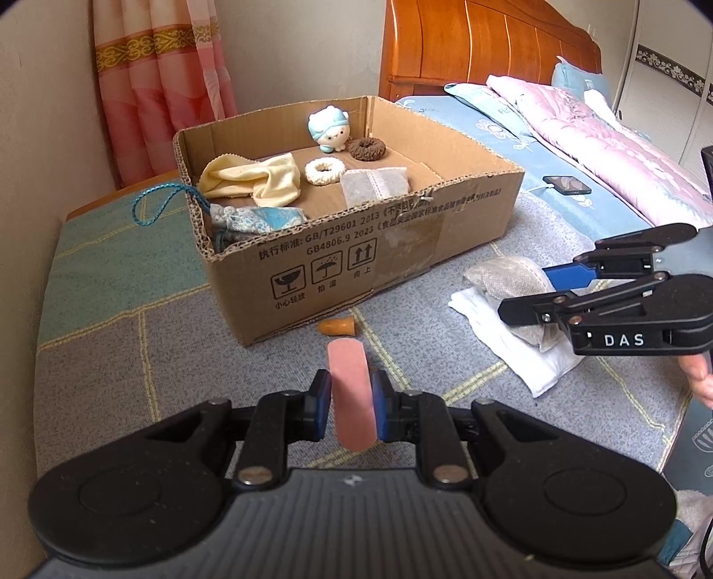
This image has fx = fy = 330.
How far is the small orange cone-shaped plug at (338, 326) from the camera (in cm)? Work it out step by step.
Physical span ≈ 2.6 cm
Edge pixels: (317, 326), (356, 326)
Apparent span = 356 − 317 = 39 px
Distance from the camera = focal length × physical span / apparent span = 330 × 2.6 / 39 = 22.0 cm
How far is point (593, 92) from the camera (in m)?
1.122
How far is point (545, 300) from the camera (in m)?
0.170
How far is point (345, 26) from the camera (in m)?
0.922
